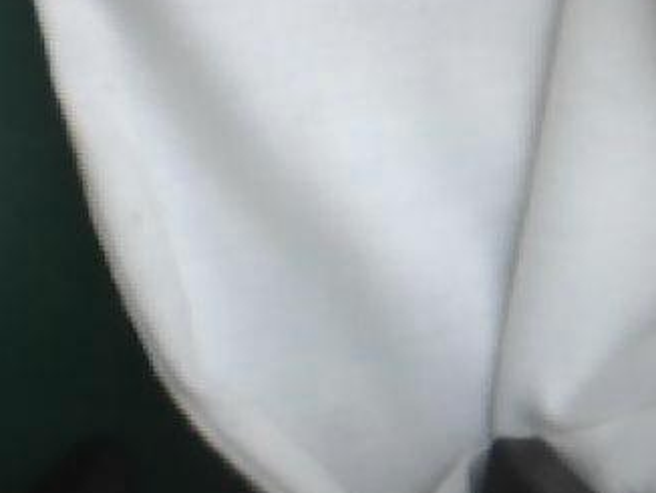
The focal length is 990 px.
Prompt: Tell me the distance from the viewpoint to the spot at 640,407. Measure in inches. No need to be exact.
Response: That's 5 in.

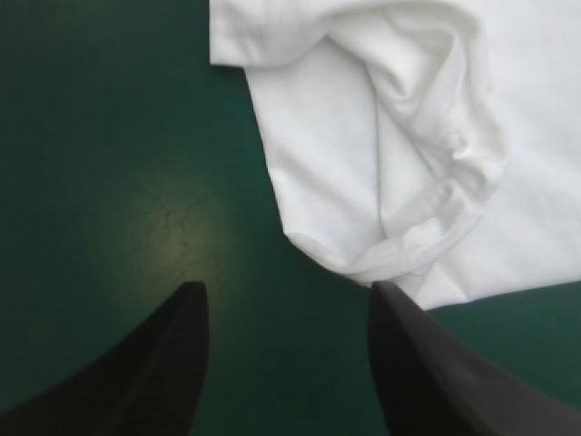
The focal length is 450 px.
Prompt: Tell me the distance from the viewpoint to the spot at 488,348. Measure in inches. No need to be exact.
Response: That's 8 in.

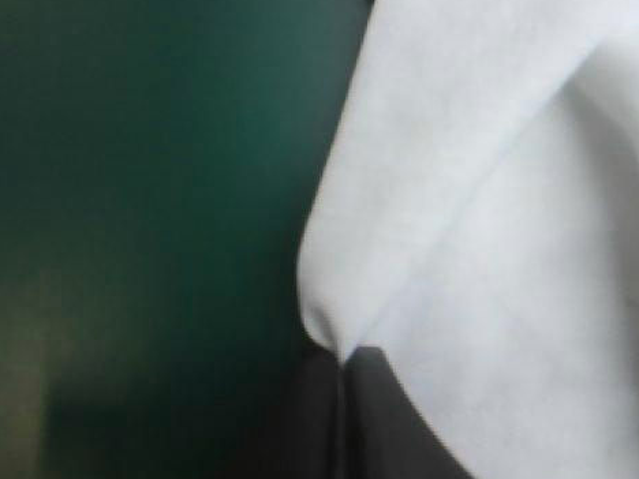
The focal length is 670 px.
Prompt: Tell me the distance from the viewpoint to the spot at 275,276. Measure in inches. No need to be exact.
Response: That's 5 in.

